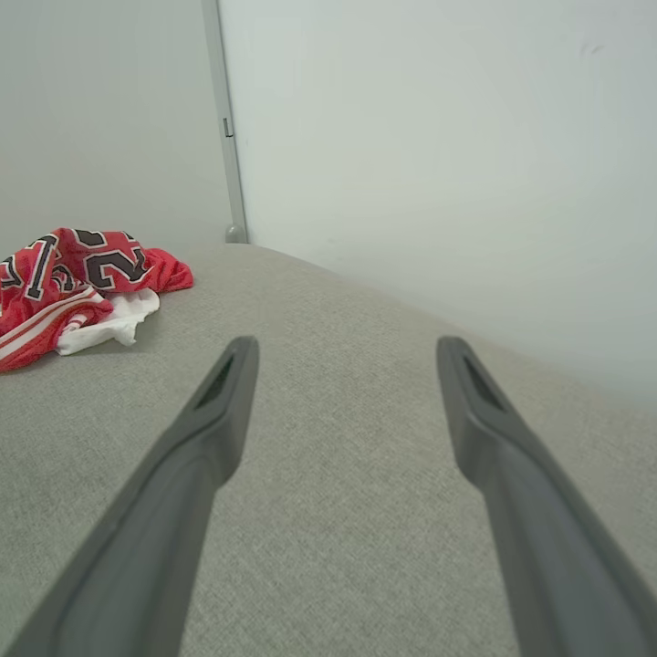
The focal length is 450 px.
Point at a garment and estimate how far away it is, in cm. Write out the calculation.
Location: (76, 286)
Endpoints: (30, 246), (52, 348)
Size in the image = √((52 − 30)² + (348 − 246)²) = 104 px
Real size ≈ 9.1 cm
Distance = focal length × real size ÷ size in the image = 450 × 9.1 ÷ 104 = 39.4 cm
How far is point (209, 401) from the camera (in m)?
0.087
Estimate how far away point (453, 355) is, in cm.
9.8
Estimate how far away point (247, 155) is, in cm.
93.2
